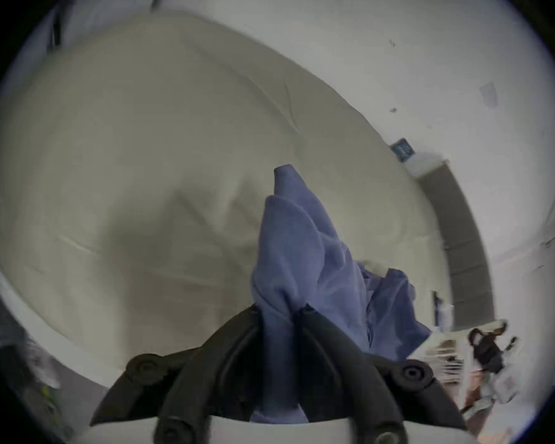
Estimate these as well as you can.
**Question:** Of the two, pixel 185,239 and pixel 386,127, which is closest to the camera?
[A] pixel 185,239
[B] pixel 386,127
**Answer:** A

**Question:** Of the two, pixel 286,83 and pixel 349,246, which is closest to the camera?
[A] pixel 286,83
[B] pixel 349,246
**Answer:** B

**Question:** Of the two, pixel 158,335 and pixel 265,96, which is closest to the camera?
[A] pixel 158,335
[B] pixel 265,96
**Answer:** A

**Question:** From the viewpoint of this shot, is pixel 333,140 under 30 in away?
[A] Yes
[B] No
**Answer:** A

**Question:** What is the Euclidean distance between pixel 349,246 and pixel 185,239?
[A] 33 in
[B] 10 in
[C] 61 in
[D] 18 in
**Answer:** B

